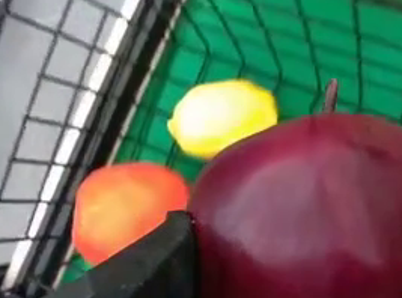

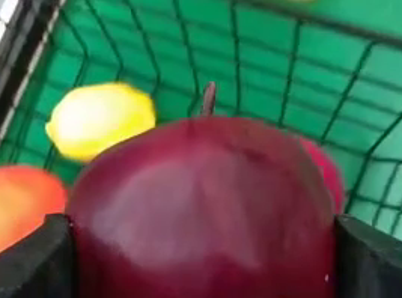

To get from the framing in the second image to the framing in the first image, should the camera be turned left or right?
left

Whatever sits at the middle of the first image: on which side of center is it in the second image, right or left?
left

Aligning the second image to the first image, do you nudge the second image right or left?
right

